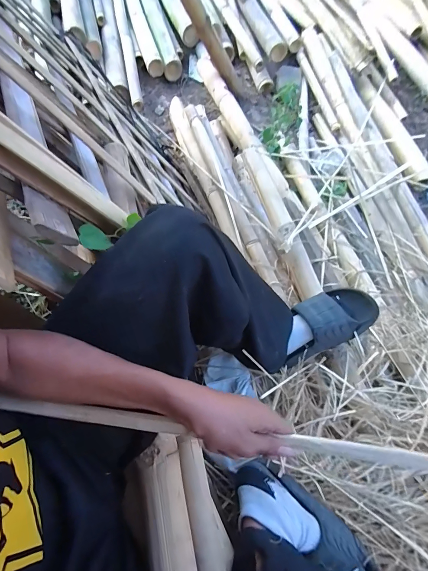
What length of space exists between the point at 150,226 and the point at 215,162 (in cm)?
74.0

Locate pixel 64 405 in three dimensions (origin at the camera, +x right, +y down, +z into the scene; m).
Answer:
(-0.175, 0.142, 0.328)

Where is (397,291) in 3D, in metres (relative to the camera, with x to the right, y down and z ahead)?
(0.494, 0.027, 0.911)

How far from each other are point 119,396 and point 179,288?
5.25 inches

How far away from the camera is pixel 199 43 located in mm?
1606

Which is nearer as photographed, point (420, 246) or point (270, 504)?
point (270, 504)

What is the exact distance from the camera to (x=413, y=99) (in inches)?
65.38

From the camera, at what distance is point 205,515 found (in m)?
0.381

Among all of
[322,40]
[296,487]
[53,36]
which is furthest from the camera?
[322,40]

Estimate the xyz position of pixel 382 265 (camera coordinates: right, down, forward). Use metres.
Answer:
(0.479, -0.047, 0.962)

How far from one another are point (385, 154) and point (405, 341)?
747 mm

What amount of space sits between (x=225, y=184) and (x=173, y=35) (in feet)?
3.786

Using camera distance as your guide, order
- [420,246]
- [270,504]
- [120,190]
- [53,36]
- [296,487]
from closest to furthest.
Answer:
[270,504] → [296,487] → [120,190] → [53,36] → [420,246]

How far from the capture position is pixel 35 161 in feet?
1.009

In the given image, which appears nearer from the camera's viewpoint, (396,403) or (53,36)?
(396,403)

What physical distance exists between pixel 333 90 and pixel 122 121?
1111mm

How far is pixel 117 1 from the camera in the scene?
68.49 inches

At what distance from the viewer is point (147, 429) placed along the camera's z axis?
328 millimetres

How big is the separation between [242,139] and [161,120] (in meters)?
0.448

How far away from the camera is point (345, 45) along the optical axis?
63.28 inches

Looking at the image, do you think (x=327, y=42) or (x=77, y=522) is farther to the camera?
(x=327, y=42)

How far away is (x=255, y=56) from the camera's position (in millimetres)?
1582

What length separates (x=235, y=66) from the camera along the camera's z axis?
5.510ft
